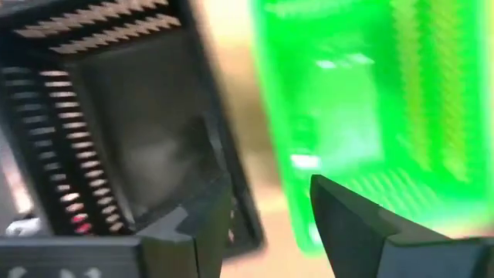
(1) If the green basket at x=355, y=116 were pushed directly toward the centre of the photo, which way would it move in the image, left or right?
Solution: left
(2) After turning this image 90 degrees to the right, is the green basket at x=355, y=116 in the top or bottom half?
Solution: bottom
